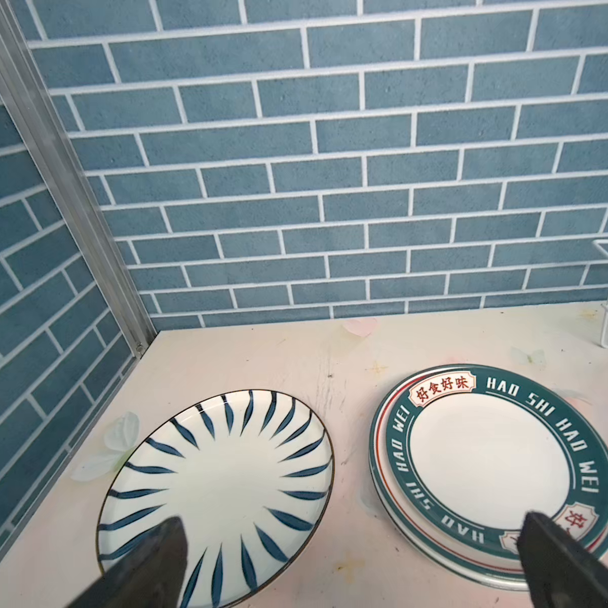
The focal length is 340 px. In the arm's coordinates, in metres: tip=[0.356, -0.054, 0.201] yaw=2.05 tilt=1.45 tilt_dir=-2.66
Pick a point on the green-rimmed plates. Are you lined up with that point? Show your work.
Green-rimmed plates: at (489, 462)
Spot straight below the gripper: below the image
Offset right in the image ≈ 0.121 m
Offset up in the image ≈ 0.144 m
Image right, in the arm's axes = (cos(yaw), sin(yaw)) = (cos(2.05), sin(2.05)) = (-0.461, 0.887)
Image up, in the arm's axes = (-sin(yaw), cos(yaw)) = (-0.887, -0.461)
Move = offset right · image right + offset up · image up = 0.121 · (-0.461, 0.887) + 0.144 · (-0.887, -0.461) = (-0.184, 0.041) m
New position = tip + move = (0.356, -0.054) + (-0.184, 0.041) = (0.172, -0.013) m
Distance to move = √((-0.184)² + 0.041²) = 0.189 m
Lined up (within 0.02 m)? 0.189 ≥ 0.02, so no
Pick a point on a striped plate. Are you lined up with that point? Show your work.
Striped plate: at (220, 474)
Spot straight below the gripper: below the image
Offset right in the image ≈ -0.132 m
Offset up in the image ≈ 0.158 m
Image right, in the arm's axes = (cos(yaw), sin(yaw)) = (cos(2.05), sin(2.05)) = (-0.461, 0.887)
Image up, in the arm's axes = (-sin(yaw), cos(yaw)) = (-0.887, -0.461)
Move = offset right · image right + offset up · image up = -0.132 · (-0.461, 0.887) + 0.158 · (-0.887, -0.461) = (-0.079, -0.190) m
New position = tip + move = (0.356, -0.054) + (-0.079, -0.190) = (0.277, -0.244) m
Distance to move = √((-0.079)² + (-0.190)²) = 0.206 m
Lined up (within 0.02 m)? 0.206 ≥ 0.02, so no
